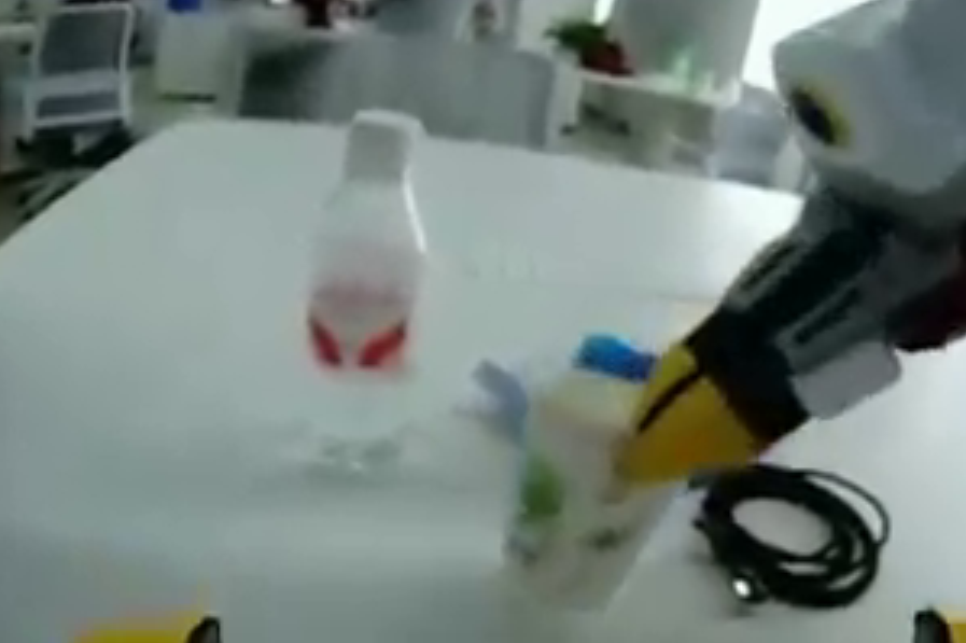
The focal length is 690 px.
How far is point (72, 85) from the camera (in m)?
2.130
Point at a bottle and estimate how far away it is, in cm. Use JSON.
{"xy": [369, 234], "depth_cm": 28.8}
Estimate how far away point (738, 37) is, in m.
4.349
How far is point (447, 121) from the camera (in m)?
1.497
